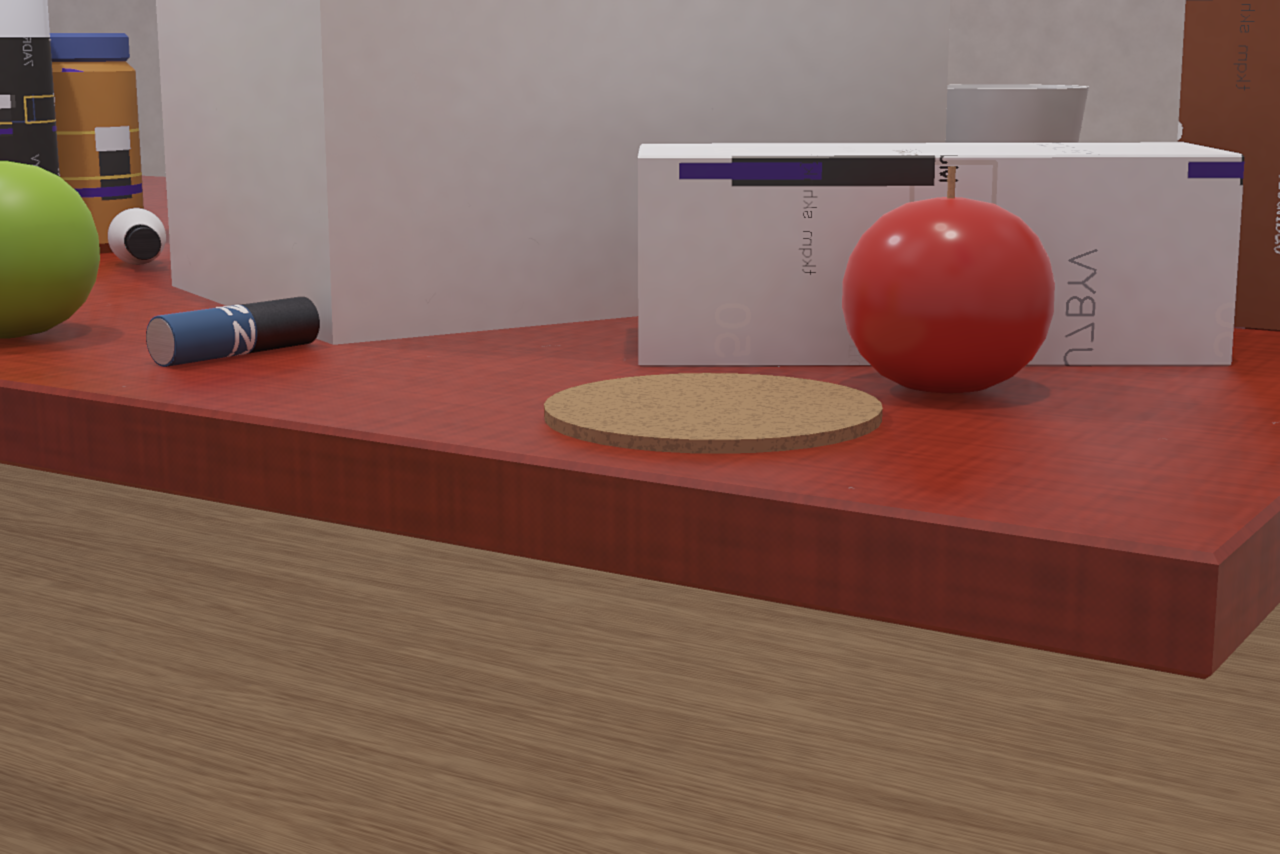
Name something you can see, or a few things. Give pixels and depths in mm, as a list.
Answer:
- box [805,209]: 631 mm
- bulb [137,236]: 904 mm

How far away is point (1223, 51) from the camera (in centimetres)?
70.8

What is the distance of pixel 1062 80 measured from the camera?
12.926 feet

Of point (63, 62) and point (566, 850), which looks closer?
point (63, 62)

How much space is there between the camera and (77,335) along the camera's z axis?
2.350 ft

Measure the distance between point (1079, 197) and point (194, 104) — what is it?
1.291ft

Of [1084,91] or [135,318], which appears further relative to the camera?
[1084,91]

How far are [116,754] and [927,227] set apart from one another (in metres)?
2.276

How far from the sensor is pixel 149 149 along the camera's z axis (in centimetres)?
447.8

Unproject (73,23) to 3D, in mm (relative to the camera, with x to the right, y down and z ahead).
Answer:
(-1385, -987, 4458)

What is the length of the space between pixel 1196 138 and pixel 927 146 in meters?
0.121

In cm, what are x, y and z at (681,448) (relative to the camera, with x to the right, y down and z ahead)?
(1.2, 0.6, 51.0)

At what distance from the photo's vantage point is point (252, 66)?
0.734m

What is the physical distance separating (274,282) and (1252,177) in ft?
1.280

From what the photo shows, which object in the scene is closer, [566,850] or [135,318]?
[135,318]

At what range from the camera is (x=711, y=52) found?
2.486 ft

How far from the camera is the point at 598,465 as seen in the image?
0.496 m

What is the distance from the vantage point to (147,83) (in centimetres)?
444.4
